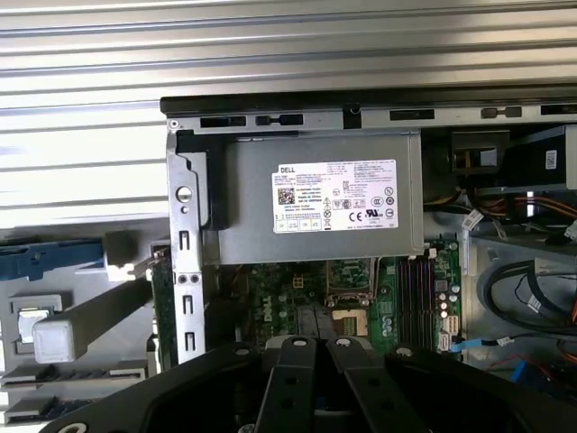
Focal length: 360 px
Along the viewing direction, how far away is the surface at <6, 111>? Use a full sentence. The distance between the lens and the surface at <6, 111> is 14.6 inches.
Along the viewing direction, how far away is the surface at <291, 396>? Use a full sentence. The distance between the lens and the surface at <291, 396> is 3.3 inches.
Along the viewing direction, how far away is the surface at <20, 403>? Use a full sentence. The distance between the lens and the surface at <20, 403> is 14.6 inches.
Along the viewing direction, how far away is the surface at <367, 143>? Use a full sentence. The distance between the lens and the surface at <367, 143> is 8.7 inches.
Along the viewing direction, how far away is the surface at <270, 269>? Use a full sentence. The distance between the lens and the surface at <270, 269> is 14.5 inches.
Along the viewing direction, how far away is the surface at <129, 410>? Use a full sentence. The distance between the lens and the surface at <129, 410> is 3.2 inches.
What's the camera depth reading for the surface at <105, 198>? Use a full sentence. In this image, the depth of the surface at <105, 198> is roughly 14.8 inches.
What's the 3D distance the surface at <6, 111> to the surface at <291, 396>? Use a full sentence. The surface at <291, 396> lies at a distance from the surface at <6, 111> of about 17.4 inches.
